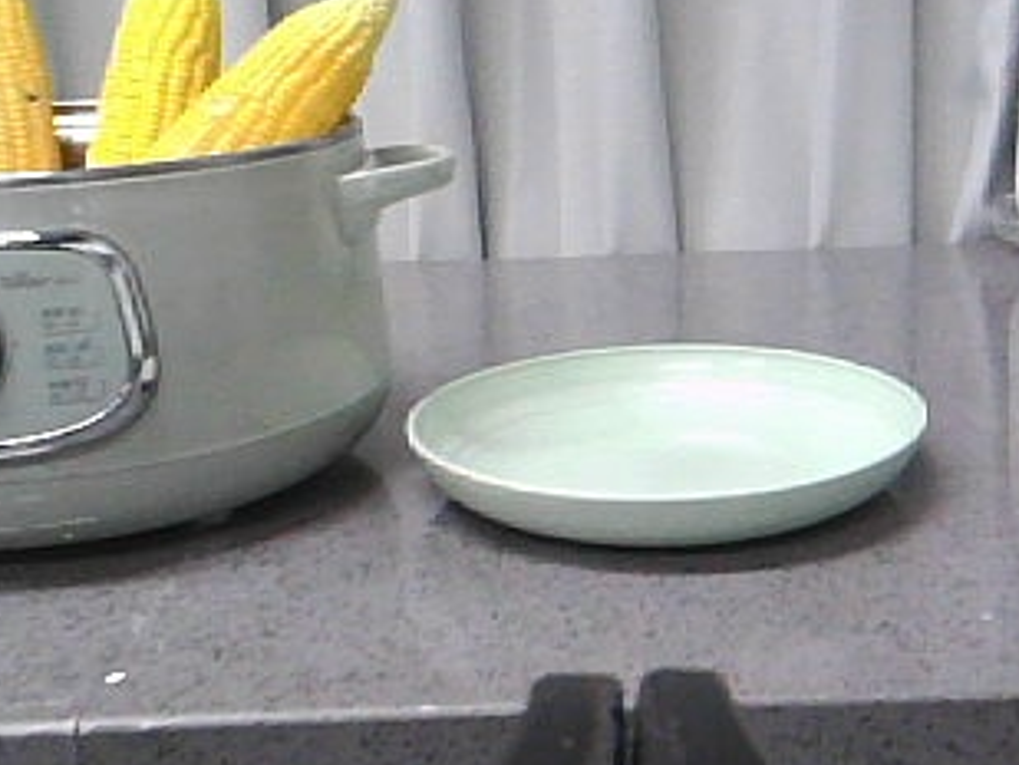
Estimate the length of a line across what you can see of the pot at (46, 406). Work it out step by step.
Real size ≈ 12.4 cm
Edges: (37, 172), (52, 541)
Apparent size = √((52 − 37)² + (541 − 172)²) = 369 px
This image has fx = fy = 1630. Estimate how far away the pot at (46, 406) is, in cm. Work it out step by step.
Distance from the camera = focal length × real size ÷ apparent size = 1630 × 12.4 ÷ 369 = 54.8 cm
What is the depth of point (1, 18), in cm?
67.8
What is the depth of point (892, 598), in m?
0.521
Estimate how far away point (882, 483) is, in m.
0.573
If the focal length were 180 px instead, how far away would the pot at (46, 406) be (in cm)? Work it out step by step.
Distance from the camera = focal length × real size ÷ apparent size = 180 × 12.4 ÷ 369 = 6.0 cm
